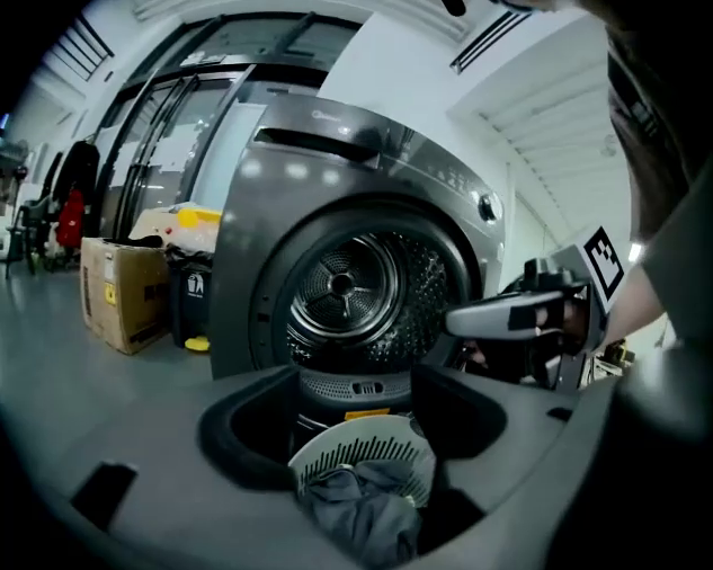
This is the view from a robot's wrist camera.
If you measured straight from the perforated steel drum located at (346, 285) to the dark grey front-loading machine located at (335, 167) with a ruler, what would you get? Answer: 56.4 centimetres
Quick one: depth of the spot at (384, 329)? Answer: 78.3 centimetres
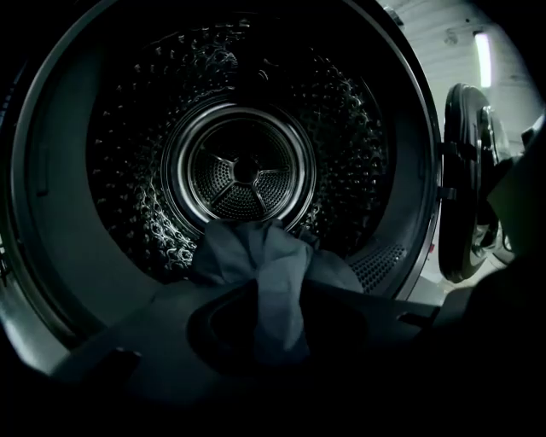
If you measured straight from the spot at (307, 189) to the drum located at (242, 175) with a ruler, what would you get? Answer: 27.2 centimetres
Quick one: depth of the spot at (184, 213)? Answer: 39.6 centimetres
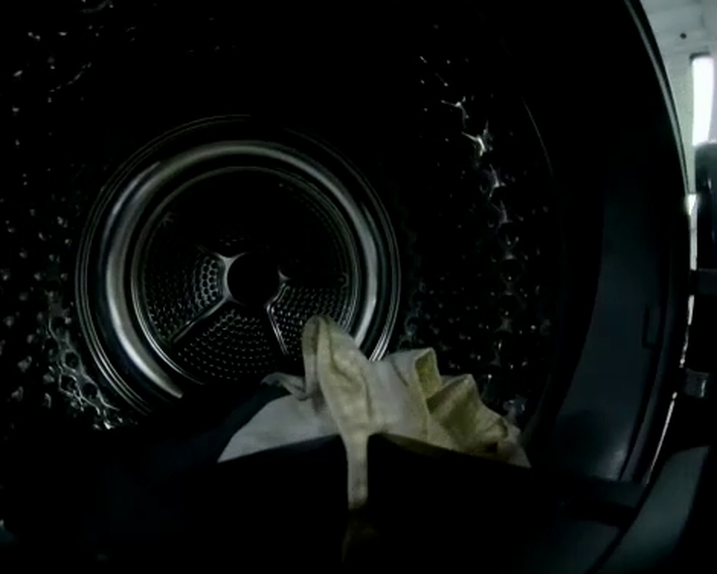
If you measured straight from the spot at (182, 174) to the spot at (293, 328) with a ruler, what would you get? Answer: 34.2 centimetres
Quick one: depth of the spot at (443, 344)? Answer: 36.9 centimetres
